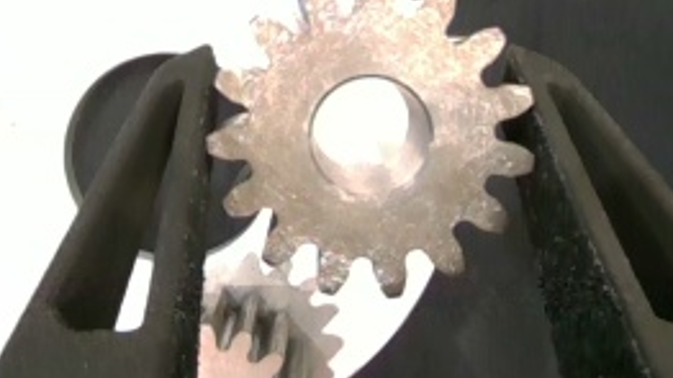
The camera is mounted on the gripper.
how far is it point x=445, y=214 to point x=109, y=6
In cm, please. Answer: approx. 12.0 centimetres
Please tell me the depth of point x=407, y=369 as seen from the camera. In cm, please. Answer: approx. 21.4 centimetres
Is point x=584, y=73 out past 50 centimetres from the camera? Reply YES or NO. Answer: NO
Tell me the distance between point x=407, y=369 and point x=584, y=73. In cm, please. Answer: approx. 8.4 centimetres
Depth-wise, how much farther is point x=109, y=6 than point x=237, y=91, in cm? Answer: approx. 8.9 centimetres
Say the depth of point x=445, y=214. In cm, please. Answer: approx. 10.6 centimetres
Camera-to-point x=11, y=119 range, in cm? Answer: approx. 19.8 centimetres
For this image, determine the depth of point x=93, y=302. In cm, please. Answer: approx. 8.3 centimetres
